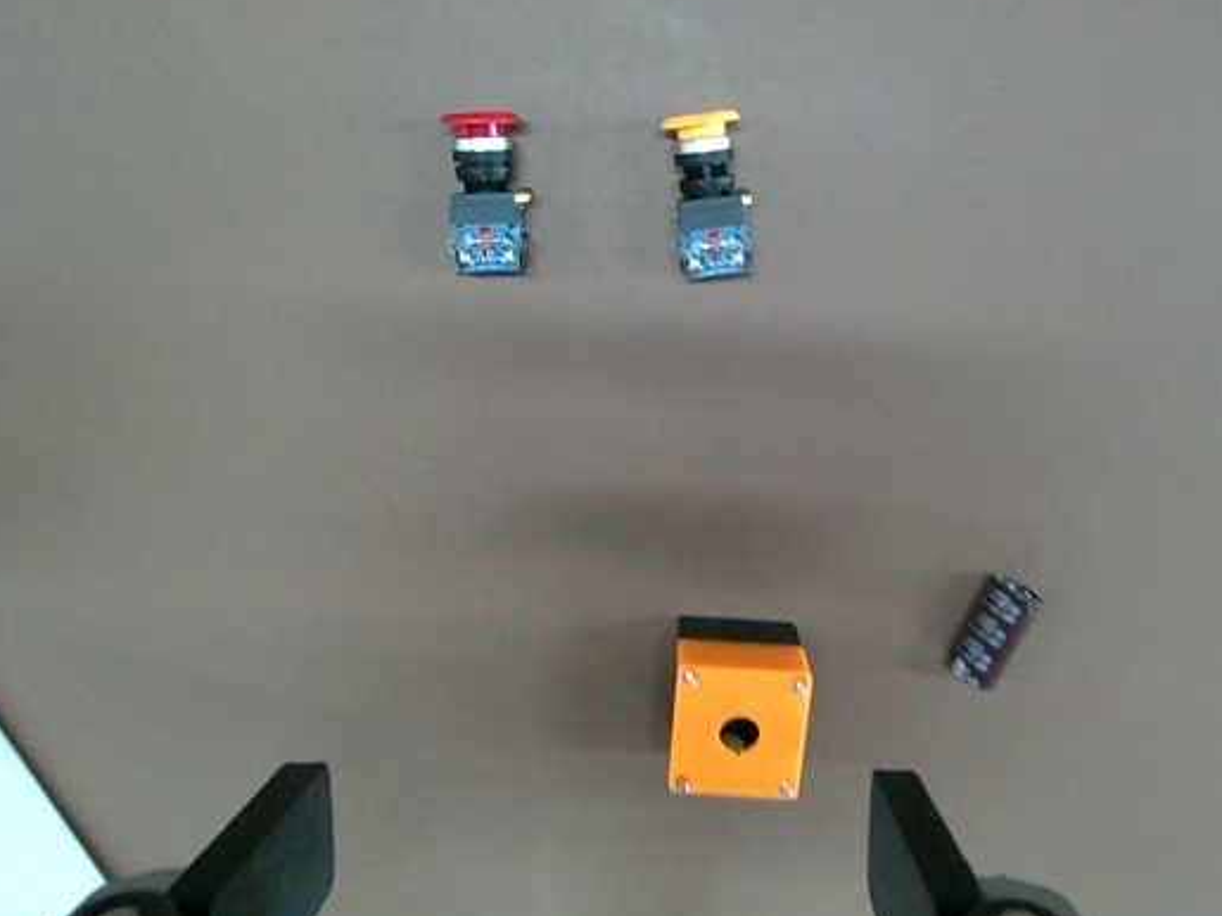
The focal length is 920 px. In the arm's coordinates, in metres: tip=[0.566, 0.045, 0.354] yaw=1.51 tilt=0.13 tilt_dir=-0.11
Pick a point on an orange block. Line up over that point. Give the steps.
Orange block: pixel (741, 670)
Going straight down, the gripper lands at: (648, 411)
Gap right in the image ≈ 0.049 m
Gap up in the image ≈ -0.129 m
Image right, in the arm's axes = (cos(yaw), sin(yaw)) = (cos(1.51), sin(1.51)) = (0.061, 0.998)
Image up, in the arm's axes = (-sin(yaw), cos(yaw)) = (-0.998, 0.061)
Move = gap right × image right + gap up × image up = 0.049 × (0.061, 0.998) + (-0.129) × (-0.998, 0.061) = (0.132, 0.041) m
Goal = tip + move = (0.566, 0.045) + (0.132, 0.041) = (0.698, 0.086) m
Distance to move = √(0.132² + 0.041²) = 0.138 m
Lined up already (within 0.02 m)? 0.138 ≥ 0.02, so no
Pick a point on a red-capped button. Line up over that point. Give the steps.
Red-capped button: pixel (478, 124)
Going straight down, the gripper lands at: (648, 411)
Gap right in the image ≈ -0.079 m
Gap up in the image ≈ 0.147 m
Image right, in the arm's axes = (cos(yaw), sin(yaw)) = (cos(1.51), sin(1.51)) = (0.061, 0.998)
Image up, in the arm's axes = (-sin(yaw), cos(yaw)) = (-0.998, 0.061)
Move = gap right × image right + gap up × image up = -0.079 × (0.061, 0.998) + 0.147 × (-0.998, 0.061) = (-0.152, -0.070) m
Goal = tip + move = (0.566, 0.045) + (-0.152, -0.070) = (0.414, -0.025) m
Distance to move = √((-0.152)² + (-0.070)²) = 0.167 m
Lined up already (within 0.02 m)? 0.167 ≥ 0.02, so no
